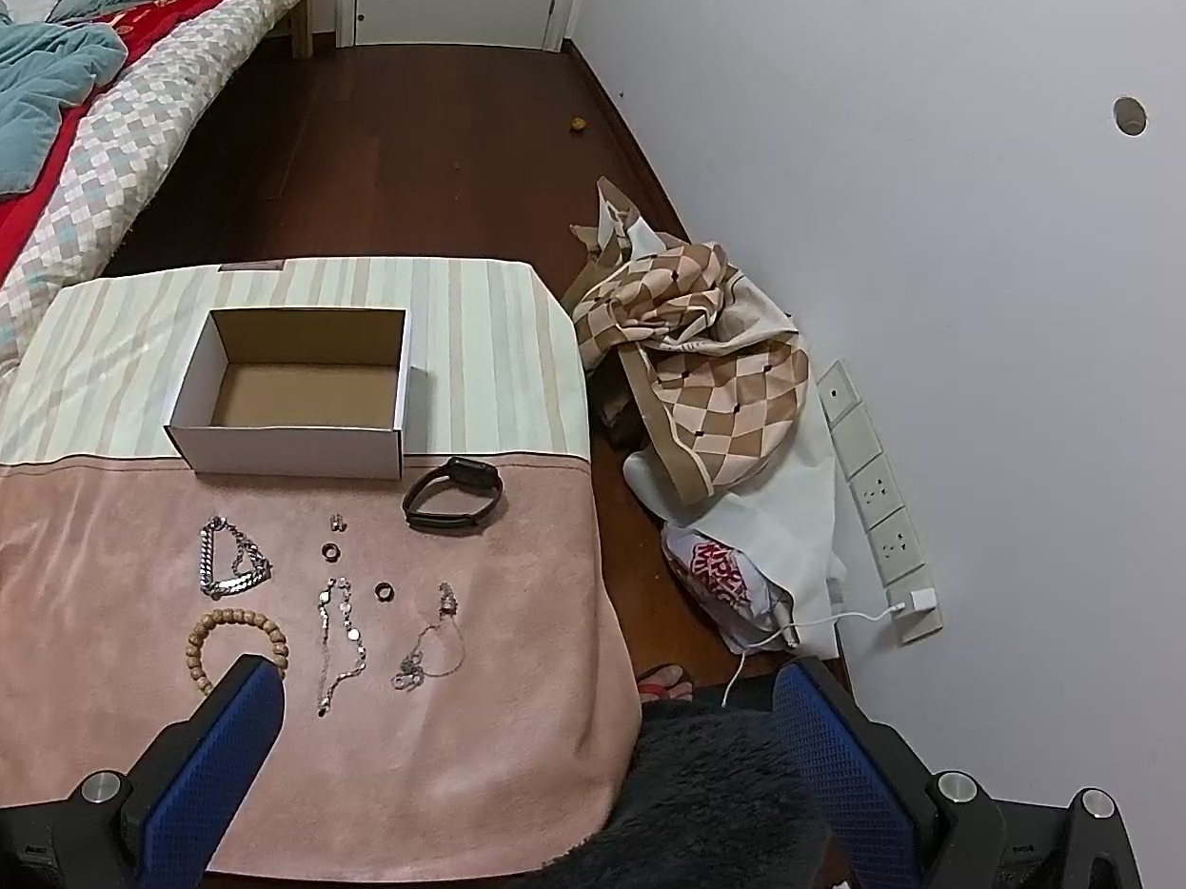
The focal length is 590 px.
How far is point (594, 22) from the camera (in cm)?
162.5
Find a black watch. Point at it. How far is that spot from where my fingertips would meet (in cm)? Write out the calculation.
Where the fingertips would meet: pixel (533, 654), depth ≈ 12.9 cm
Black watch: pixel (471, 475), depth ≈ 44.0 cm
Ahead = object depth - fingertip depth = 44.0 - 12.9 = 31.1 cm
Right of the fingertips ≈ -4.4 cm
Down from the fingertips ≈ -4.9 cm
Straight-line distance = √(ahead² + right² + down²) = √(31.1² + (-4.4)² + (-4.9)²) = 31.8 cm
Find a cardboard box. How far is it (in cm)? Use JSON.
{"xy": [286, 389], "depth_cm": 46.8}
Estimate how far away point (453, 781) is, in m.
0.352
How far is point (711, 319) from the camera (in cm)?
84.6
